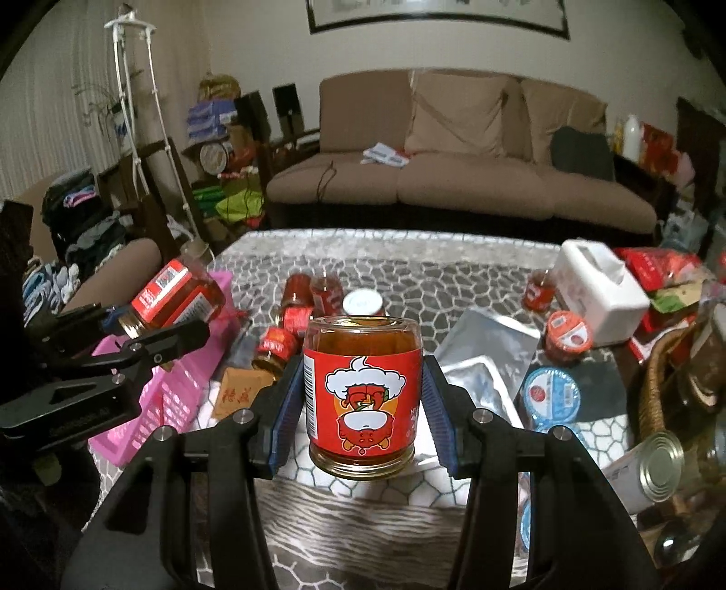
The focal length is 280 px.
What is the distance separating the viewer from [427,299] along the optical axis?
43.9cm

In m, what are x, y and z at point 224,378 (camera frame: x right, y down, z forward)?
(-0.177, 0.114, 0.322)

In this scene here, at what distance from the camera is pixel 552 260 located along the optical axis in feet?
1.58

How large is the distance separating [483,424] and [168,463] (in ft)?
0.30

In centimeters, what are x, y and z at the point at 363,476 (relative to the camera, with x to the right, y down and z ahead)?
(0.1, 7.3, 9.4)

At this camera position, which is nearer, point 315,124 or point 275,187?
point 275,187

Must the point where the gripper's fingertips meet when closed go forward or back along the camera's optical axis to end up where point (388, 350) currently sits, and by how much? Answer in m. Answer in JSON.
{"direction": "back", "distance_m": 0.032}

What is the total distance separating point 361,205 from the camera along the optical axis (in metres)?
1.12

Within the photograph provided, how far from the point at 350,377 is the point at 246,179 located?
150.0 centimetres

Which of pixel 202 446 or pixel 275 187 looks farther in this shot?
pixel 275 187

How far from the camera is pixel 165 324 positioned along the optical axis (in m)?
0.19

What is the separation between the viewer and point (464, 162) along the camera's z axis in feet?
3.56

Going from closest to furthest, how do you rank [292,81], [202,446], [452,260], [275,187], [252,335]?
[202,446] < [252,335] < [452,260] < [275,187] < [292,81]

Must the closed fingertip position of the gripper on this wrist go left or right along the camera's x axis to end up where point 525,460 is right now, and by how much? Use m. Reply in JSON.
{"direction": "right", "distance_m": 0.049}

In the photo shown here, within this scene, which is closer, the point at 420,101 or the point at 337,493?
the point at 337,493

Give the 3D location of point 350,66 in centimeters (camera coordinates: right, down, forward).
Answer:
(-6.1, -140.1, 133.7)

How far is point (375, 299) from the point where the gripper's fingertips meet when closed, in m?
0.27

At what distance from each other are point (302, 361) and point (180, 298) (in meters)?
0.16

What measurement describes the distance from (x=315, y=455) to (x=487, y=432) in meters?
0.07

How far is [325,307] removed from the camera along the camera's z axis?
410 millimetres

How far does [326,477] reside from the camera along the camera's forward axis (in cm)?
24.1

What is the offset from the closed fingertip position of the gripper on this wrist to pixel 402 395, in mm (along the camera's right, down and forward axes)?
(15, 3, -30)

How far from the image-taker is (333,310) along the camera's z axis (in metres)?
0.41

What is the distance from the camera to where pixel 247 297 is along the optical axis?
1.630 feet

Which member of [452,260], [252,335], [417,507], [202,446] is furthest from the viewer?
[452,260]

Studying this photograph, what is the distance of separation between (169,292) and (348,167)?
42.96 inches

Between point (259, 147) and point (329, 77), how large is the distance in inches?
30.61
